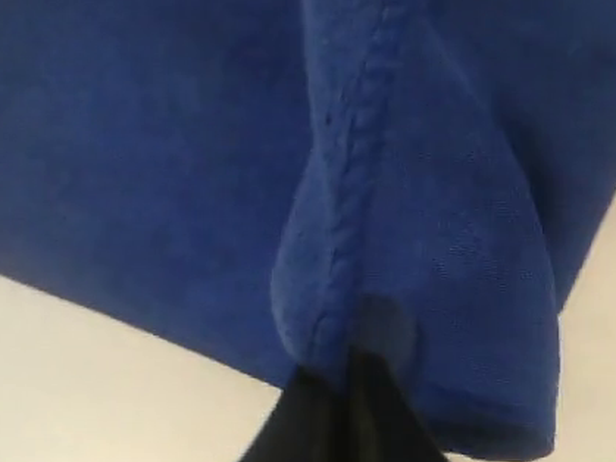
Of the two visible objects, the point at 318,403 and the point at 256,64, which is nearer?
the point at 318,403

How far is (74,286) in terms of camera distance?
32.0cm

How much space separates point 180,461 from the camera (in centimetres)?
32.3

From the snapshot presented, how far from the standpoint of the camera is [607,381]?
1.051ft

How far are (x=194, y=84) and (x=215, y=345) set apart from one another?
4.49 inches

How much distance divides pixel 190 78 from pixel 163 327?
0.11 meters

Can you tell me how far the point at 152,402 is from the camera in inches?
12.81

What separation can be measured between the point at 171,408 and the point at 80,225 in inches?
3.52

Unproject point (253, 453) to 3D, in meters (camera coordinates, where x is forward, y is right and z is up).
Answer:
(0.087, -0.006, -0.026)

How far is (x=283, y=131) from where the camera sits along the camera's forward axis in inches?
12.35

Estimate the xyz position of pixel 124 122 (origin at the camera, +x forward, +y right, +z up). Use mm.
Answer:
(318, -80, 47)

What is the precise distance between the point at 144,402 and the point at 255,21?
0.573 feet

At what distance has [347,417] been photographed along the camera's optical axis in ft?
0.31

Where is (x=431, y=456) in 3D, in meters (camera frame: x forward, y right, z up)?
(0.085, 0.014, -0.026)

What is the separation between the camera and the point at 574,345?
32.3cm

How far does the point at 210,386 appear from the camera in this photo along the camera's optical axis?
1.067ft

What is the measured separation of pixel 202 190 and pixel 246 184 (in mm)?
19

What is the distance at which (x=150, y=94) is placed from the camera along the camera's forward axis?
0.32 meters

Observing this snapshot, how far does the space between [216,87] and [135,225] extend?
0.07m

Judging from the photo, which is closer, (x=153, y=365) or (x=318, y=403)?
(x=318, y=403)
